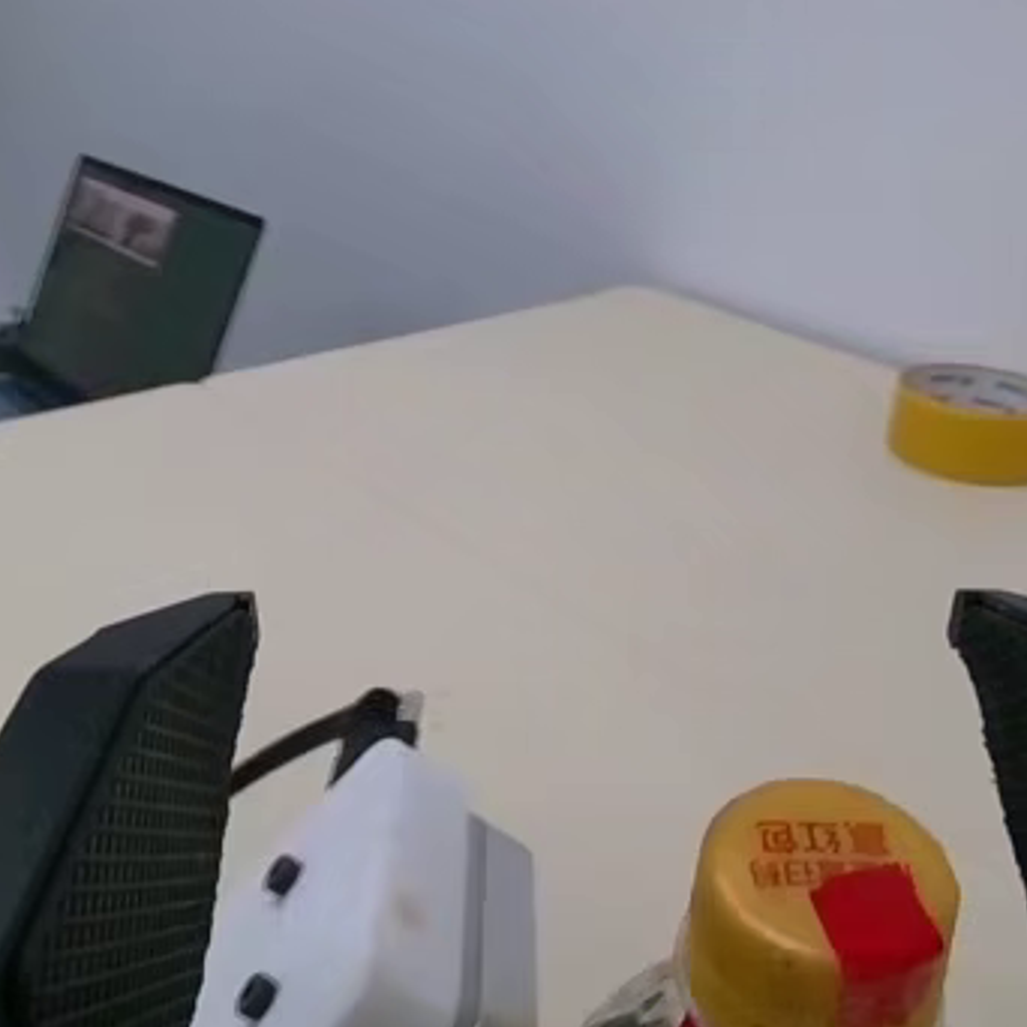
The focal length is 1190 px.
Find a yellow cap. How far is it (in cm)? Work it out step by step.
Location: (821, 920)
Edges: (692, 908), (943, 955)
Span in pixels = √((943 − 692)² + (955 − 908)²) = 255 px
Physical span ≈ 2.8 cm
Depth = focal length × physical span / span in pixels = 1190 × 2.8 / 255 = 13.1 cm
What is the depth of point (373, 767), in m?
0.161
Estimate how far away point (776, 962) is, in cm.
12.7
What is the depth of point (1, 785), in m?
0.068
